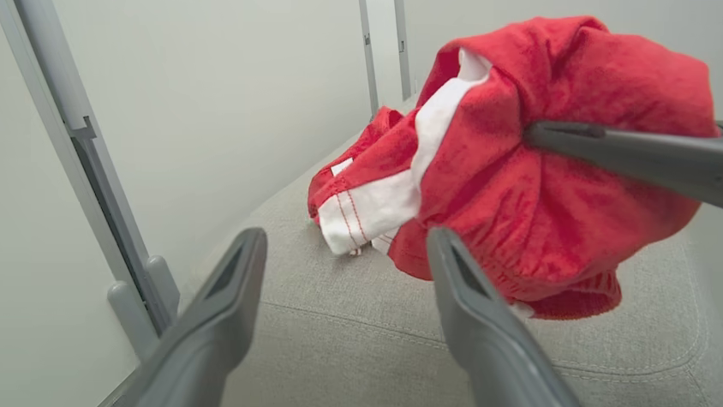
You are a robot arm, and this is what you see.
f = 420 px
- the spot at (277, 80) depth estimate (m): 1.04
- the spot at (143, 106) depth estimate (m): 0.70
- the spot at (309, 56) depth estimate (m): 1.16
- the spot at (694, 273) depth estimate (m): 0.36
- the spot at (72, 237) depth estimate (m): 0.61
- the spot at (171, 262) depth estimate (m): 0.78
